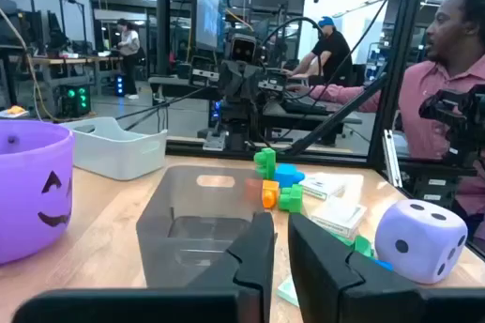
Question: need to line the fingers up with the purple plastic bucket seen at (23, 222), which way, left or right?
Answer: Left, I think.

Question: need to line the fingers up with the green block seen at (290, 198), which way, left or right?
Answer: Right, I think.

Question: How far would the fingers have to move in a straight line to touch the orange block seen at (269, 193)?
Answer: Looks like 16 in.

Question: With 33 in more along my pointing direction, would I still be short of the green block seen at (290, 198)?
Answer: No.

